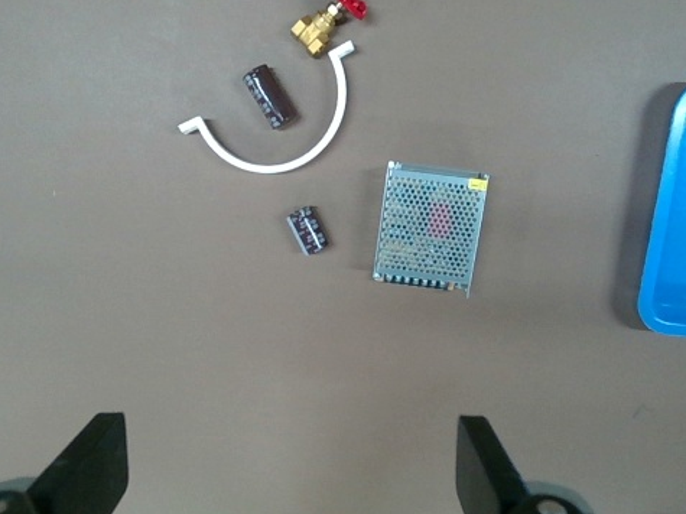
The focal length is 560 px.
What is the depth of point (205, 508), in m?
0.683
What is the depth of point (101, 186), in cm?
61.7
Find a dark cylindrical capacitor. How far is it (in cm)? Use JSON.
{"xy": [267, 97], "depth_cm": 56.5}
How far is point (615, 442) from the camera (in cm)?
64.3
